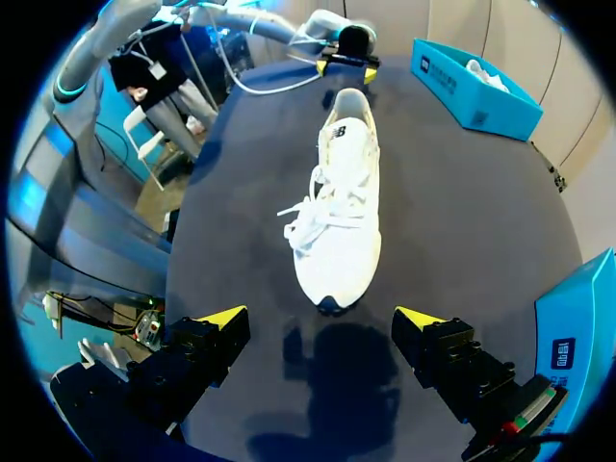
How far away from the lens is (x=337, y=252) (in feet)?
0.653

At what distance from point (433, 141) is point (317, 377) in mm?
456

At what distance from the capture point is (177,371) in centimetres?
4.8

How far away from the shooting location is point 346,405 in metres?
0.187

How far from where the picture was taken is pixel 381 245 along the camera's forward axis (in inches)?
10.43

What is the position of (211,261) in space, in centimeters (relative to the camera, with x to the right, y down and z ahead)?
(-17.5, 3.9, 28.5)

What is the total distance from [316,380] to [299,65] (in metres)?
0.906

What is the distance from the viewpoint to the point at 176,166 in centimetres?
160.1

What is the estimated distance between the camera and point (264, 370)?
216 mm

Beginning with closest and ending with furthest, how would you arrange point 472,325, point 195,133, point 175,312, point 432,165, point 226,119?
point 472,325 → point 175,312 → point 432,165 → point 226,119 → point 195,133

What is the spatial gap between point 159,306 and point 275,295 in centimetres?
86.9

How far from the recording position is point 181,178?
151.1 cm

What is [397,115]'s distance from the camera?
0.373 meters

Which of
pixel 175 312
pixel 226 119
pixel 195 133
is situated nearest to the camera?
pixel 175 312

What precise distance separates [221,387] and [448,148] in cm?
57.5

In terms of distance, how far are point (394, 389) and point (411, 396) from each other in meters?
0.029

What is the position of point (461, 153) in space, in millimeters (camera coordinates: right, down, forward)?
(286, -171, 317)

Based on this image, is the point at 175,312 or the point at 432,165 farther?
the point at 432,165

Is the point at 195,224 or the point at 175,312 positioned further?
the point at 195,224

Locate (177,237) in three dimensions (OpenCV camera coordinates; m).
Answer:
(-0.273, 0.001, 0.313)

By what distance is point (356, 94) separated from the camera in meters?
0.229

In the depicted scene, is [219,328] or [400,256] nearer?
[219,328]

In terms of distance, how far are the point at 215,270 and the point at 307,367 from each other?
0.634 feet
